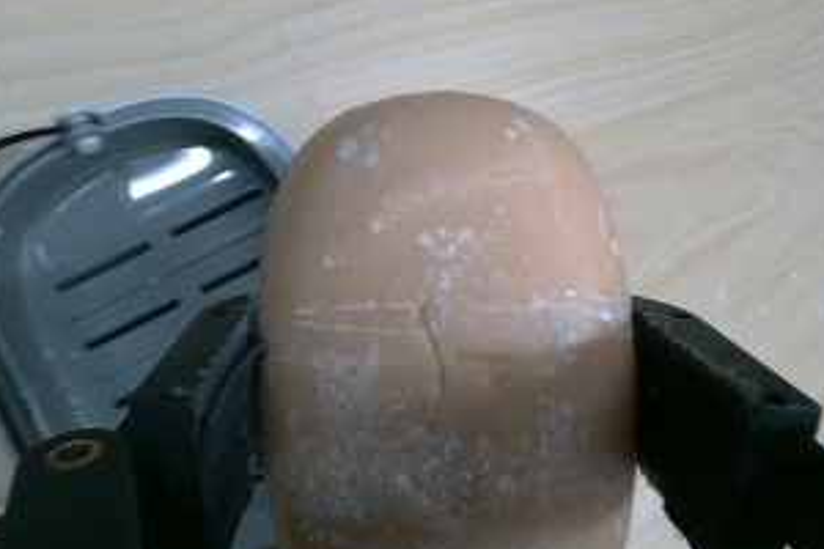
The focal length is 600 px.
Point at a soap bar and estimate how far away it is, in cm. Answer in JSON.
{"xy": [449, 393], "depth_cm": 7.9}
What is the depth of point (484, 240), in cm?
8.1
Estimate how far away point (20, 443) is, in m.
0.158
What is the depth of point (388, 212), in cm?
8.2
